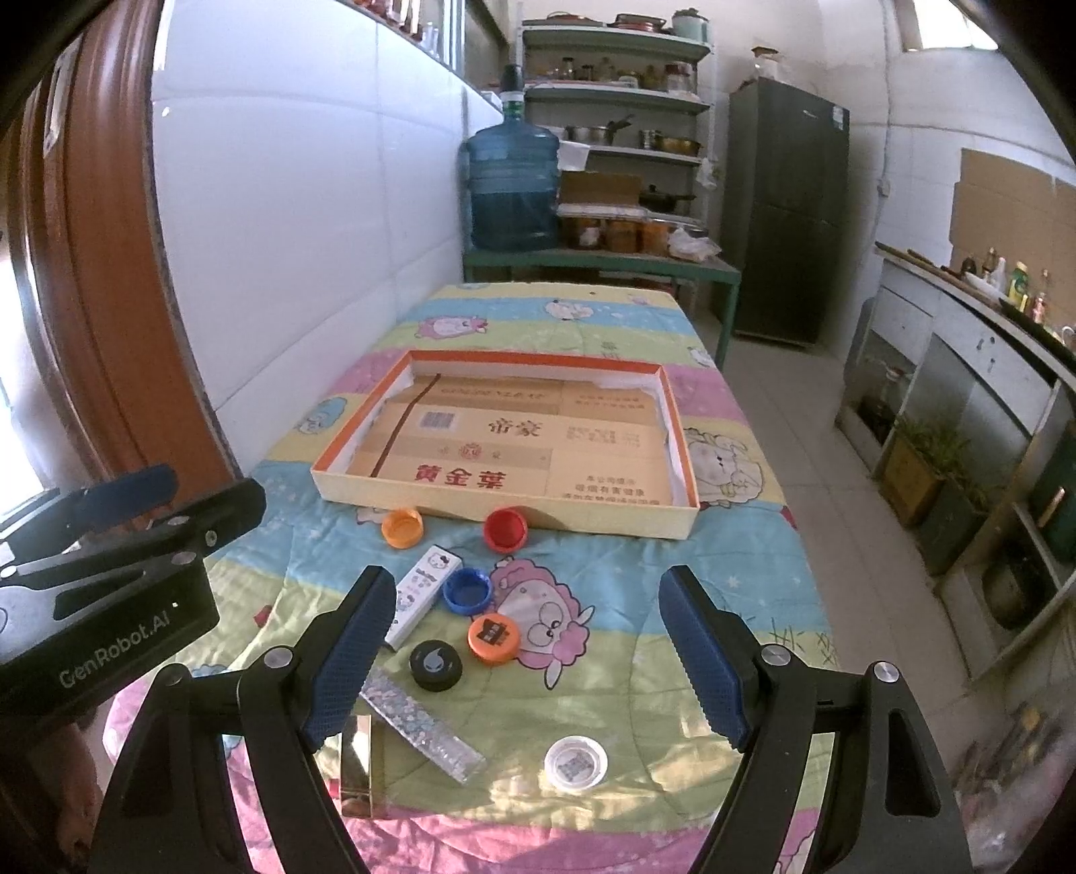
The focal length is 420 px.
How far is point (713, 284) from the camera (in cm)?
212.0
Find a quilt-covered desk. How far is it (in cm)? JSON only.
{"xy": [774, 559], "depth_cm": 26.9}
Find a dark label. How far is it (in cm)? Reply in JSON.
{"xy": [493, 637], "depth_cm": 22.0}
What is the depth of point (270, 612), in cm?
23.2
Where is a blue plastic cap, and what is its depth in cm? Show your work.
Position in the image: (468, 590)
Edges: (442, 586), (491, 596)
Size in pixels = √((491 − 442)² + (596 − 586)²) = 50 px
True size ≈ 3.1 cm
Depth = focal length × true size ÷ size in pixels = 420 × 3.1 ÷ 50 = 26.0 cm
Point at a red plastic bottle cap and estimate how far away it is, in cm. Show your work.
Position in the image: (506, 530)
Edges: (502, 508), (509, 553)
Size in pixels = √((509 − 502)² + (553 − 508)²) = 46 px
True size ≈ 3.2 cm
Depth = focal length × true size ÷ size in pixels = 420 × 3.2 ÷ 46 = 29.2 cm
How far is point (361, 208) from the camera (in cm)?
50.0
